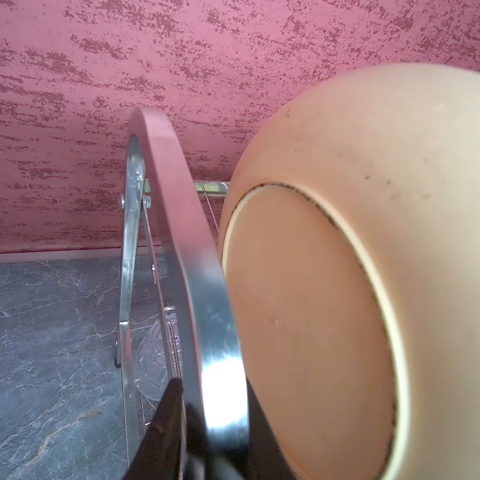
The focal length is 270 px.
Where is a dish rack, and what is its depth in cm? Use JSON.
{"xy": [161, 195], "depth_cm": 7.6}
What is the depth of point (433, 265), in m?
0.061
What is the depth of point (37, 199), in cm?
43.6
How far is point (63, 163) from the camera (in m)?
0.401
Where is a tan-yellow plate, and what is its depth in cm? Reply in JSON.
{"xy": [407, 244], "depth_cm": 6.5}
